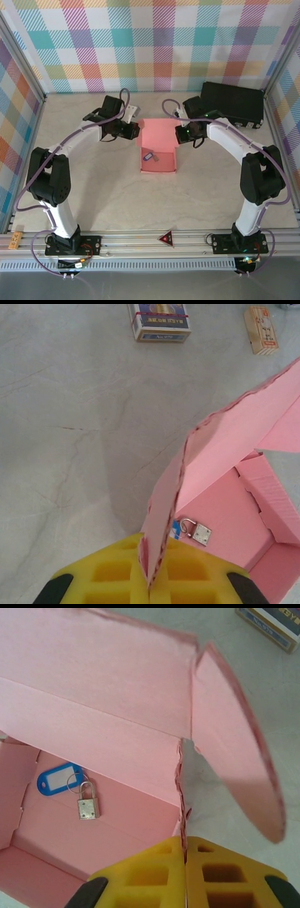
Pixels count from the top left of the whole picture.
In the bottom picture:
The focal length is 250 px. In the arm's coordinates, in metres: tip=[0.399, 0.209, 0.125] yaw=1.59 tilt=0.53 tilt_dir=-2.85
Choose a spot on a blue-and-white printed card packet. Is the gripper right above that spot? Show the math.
Blue-and-white printed card packet: pixel (283, 624)
Spot straight below the gripper: (206, 808)
Error right in the picture ~ 0.060 m
Error up in the picture ~ 0.135 m
Picture right, in the arm's axes = (cos(yaw), sin(yaw)) = (cos(1.59), sin(1.59)) = (-0.019, 1.000)
Picture up, in the arm's axes = (-sin(yaw), cos(yaw)) = (-1.000, -0.019)
Move = error right * picture right + error up * picture up = 0.060 * (-0.019, 1.000) + 0.135 * (-1.000, -0.019) = (-0.136, 0.057) m
Goal = tip + move = (0.399, 0.209) + (-0.136, 0.057) = (0.263, 0.266) m
Length of the move = sqrt((-0.136)**2 + 0.057**2) = 0.147 m
Lined up (within 0.02 m)? 0.147 >= 0.02, so no
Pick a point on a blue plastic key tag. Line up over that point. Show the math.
Blue plastic key tag: pixel (58, 778)
Spot straight below the gripper: (206, 808)
Error right in the picture ~ -0.133 m
Error up in the picture ~ 0.026 m
Picture right, in the arm's axes = (cos(yaw), sin(yaw)) = (cos(1.59), sin(1.59)) = (-0.019, 1.000)
Picture up, in the arm's axes = (-sin(yaw), cos(yaw)) = (-1.000, -0.019)
Move = error right * picture right + error up * picture up = -0.133 * (-0.019, 1.000) + 0.026 * (-1.000, -0.019) = (-0.023, -0.133) m
Goal = tip + move = (0.399, 0.209) + (-0.023, -0.133) = (0.376, 0.076) m
Length of the move = sqrt((-0.023)**2 + (-0.133)**2) = 0.135 m
Lined up to begin with (within 0.02 m)? 0.135 >= 0.02, so no
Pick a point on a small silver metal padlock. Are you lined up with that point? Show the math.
Small silver metal padlock: pixel (87, 802)
Spot straight below the gripper: (206, 808)
Error right in the picture ~ -0.102 m
Error up in the picture ~ 0.005 m
Picture right, in the arm's axes = (cos(yaw), sin(yaw)) = (cos(1.59), sin(1.59)) = (-0.019, 1.000)
Picture up, in the arm's axes = (-sin(yaw), cos(yaw)) = (-1.000, -0.019)
Move = error right * picture right + error up * picture up = -0.102 * (-0.019, 1.000) + 0.005 * (-1.000, -0.019) = (-0.003, -0.102) m
Goal = tip + move = (0.399, 0.209) + (-0.003, -0.102) = (0.396, 0.107) m
Length of the move = sqrt((-0.003)**2 + (-0.102)**2) = 0.102 m
Lined up (within 0.02 m)? 0.102 >= 0.02, so no
